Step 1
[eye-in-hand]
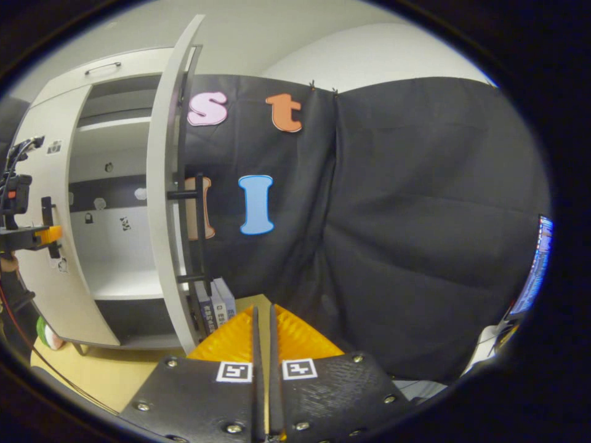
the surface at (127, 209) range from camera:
406 millimeters
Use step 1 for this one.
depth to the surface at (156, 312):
390 millimeters
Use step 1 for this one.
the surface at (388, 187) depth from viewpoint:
736 millimeters
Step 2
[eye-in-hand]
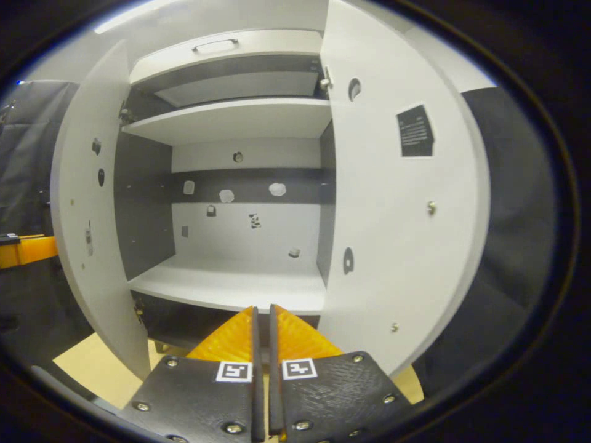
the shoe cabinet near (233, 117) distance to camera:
326 millimeters
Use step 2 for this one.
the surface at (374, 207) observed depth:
175 millimeters
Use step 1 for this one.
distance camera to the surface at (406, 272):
652 millimeters
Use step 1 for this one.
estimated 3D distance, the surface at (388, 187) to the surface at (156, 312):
947 millimeters
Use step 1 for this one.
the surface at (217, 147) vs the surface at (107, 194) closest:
The surface at (107, 194)
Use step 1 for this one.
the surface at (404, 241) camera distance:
662 millimeters
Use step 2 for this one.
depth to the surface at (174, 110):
428 millimeters
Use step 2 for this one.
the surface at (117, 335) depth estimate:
219 millimeters
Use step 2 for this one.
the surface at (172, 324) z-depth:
394 millimeters
